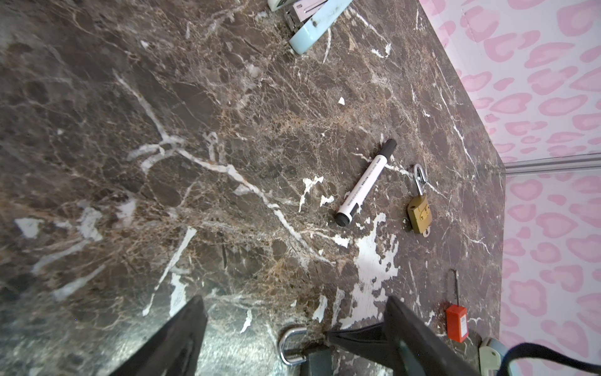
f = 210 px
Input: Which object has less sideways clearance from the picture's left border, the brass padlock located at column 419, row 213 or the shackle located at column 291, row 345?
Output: The shackle
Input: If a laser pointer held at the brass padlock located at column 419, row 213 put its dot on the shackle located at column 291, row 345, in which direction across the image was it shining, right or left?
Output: Left
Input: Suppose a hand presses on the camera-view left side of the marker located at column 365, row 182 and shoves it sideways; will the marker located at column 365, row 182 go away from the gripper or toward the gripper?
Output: Away from the gripper
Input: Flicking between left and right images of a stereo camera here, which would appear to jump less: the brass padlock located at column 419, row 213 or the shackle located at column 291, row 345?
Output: The brass padlock
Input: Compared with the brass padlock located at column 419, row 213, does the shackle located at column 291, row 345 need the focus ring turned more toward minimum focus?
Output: Yes
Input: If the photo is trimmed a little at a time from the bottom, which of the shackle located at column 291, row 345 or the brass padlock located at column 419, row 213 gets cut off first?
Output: The shackle
